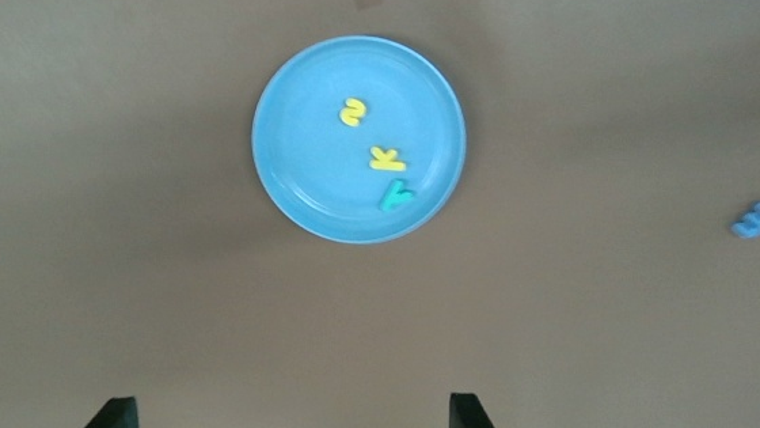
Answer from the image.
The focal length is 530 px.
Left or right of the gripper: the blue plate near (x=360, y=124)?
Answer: right
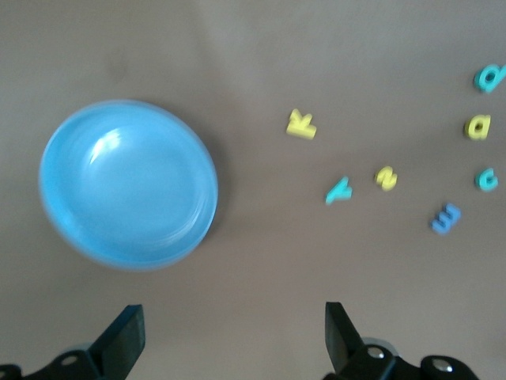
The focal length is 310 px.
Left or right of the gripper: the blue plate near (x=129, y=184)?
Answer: left
